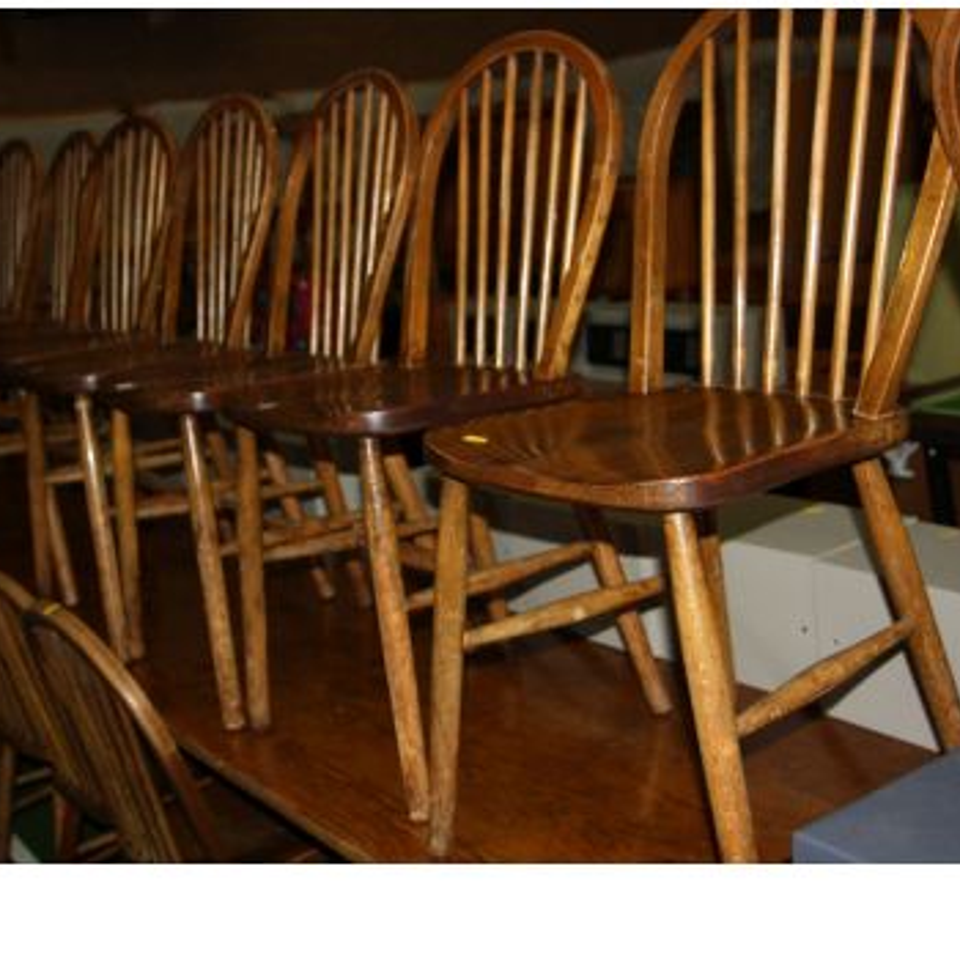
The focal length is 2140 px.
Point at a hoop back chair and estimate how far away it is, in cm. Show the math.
Location: (741, 390)
Opposite edges: (437, 851), (848, 20)
Size in the image = sqrt((848 - 437)^2 + (851 - 20)^2) = 927 px
True size ≈ 97.0 cm
Depth = focal length * true size / size in the image = 2140 * 97.0 / 927 = 223.9 cm
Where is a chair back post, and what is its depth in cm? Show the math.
Location: (813, 229)
Opposite edges: (785, 390), (802, 12)
Size in the image = sqrt((802 - 785)^2 + (390 - 12)^2) = 378 px
True size ≈ 42.4 cm
Depth = focal length * true size / size in the image = 2140 * 42.4 / 378 = 240.0 cm
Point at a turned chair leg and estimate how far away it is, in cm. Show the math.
Location: (393, 626)
Opposite edges: (368, 440), (421, 821)
Size in the image = sqrt((421 - 368)^2 + (821 - 440)^2) = 385 px
True size ≈ 43.5 cm
Depth = focal length * true size / size in the image = 2140 * 43.5 / 385 = 241.8 cm
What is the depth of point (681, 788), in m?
2.524
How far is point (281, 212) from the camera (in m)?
2.985
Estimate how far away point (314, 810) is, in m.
2.559
